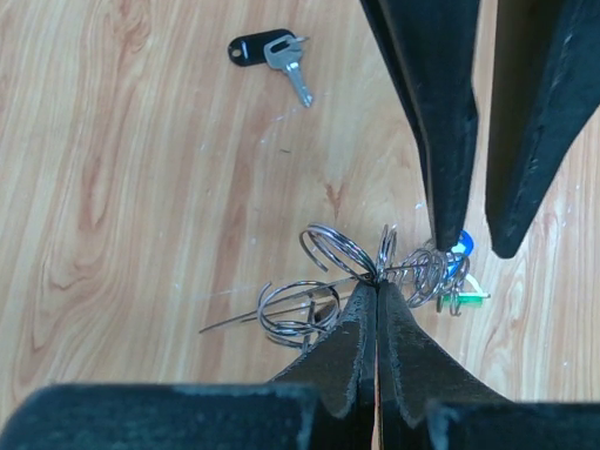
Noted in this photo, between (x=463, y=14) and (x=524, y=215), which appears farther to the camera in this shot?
(x=524, y=215)

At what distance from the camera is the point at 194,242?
35.0cm

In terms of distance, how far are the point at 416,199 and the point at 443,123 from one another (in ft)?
0.811

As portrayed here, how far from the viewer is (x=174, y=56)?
37.7 centimetres

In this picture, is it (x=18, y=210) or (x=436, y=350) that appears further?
(x=18, y=210)

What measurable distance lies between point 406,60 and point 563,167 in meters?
0.291

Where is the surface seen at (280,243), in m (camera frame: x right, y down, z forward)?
(-0.012, 0.012, 0.342)

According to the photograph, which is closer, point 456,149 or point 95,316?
point 456,149

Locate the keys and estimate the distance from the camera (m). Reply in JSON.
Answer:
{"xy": [287, 55], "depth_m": 0.360}

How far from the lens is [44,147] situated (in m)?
0.375

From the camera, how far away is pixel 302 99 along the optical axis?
0.356 meters

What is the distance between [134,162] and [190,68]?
7.6cm

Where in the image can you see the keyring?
[289, 302]

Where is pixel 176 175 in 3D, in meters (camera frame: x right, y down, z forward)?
(-0.081, -0.033, 0.360)

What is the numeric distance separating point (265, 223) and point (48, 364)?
0.532ft

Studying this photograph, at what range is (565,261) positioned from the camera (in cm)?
31.5

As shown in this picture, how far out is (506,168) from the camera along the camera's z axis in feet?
0.353

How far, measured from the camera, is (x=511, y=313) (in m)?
0.314

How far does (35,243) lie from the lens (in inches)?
14.30
